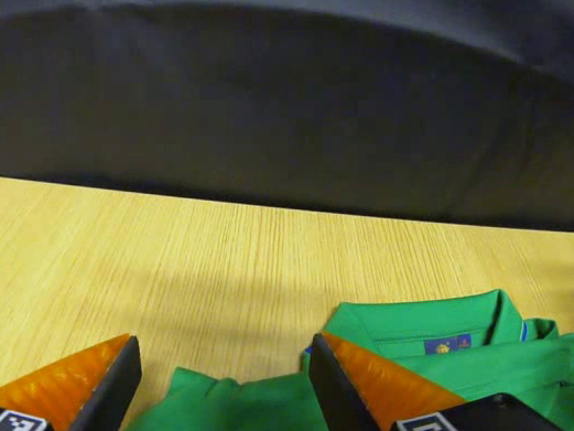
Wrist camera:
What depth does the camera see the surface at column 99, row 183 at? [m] It's 0.268 metres away.
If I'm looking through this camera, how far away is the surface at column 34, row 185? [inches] It's about 9.9 inches away.
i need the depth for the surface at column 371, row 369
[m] Close to 0.117 metres.
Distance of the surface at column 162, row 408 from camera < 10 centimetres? No.
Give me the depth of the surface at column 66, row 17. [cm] Depth: 15.9 centimetres.
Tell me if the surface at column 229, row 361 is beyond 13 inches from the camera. No.
